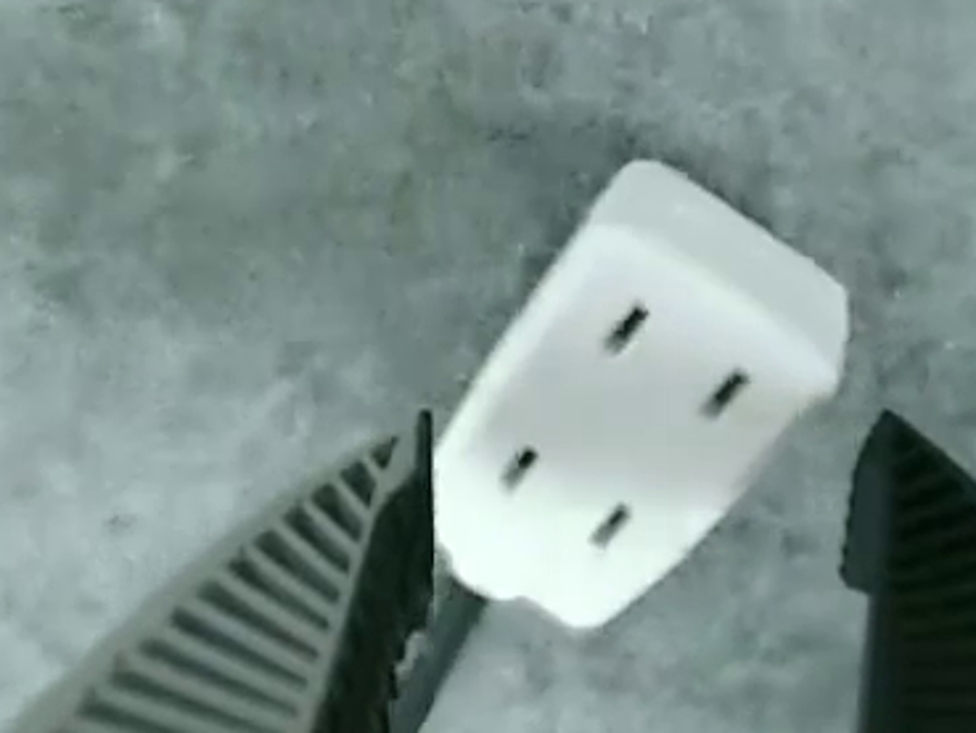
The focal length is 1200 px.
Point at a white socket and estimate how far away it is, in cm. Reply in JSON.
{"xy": [641, 390], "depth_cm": 12.4}
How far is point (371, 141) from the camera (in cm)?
12.9
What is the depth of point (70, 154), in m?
0.132
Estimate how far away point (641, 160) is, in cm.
12.9
